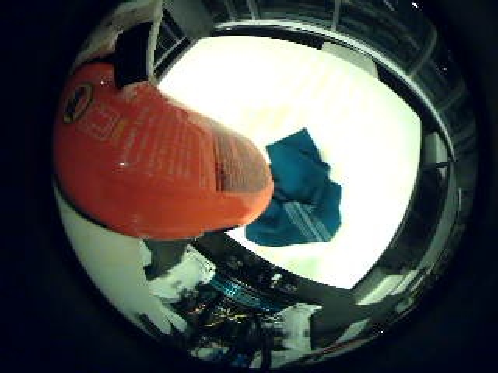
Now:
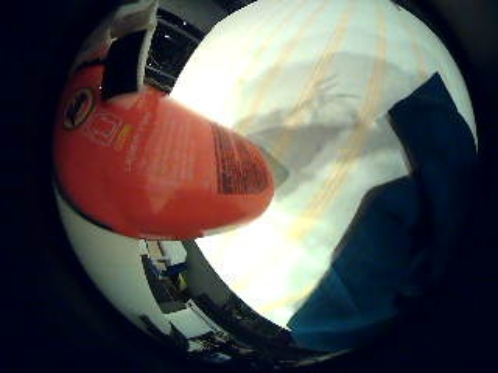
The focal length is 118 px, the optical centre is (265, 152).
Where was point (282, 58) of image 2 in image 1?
[241, 118]
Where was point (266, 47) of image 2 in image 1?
[235, 107]
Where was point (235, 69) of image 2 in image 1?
[219, 114]
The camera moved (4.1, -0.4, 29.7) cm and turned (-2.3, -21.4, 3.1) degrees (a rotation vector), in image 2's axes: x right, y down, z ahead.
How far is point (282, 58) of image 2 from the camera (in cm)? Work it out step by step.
In image 1: (241, 118)
Lens distortion: too large to triangulate
Estimated depth ≈ 15.0 cm
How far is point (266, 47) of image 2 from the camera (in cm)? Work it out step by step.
In image 1: (235, 107)
Lens distortion: too large to triangulate
Estimated depth ≈ 17.5 cm
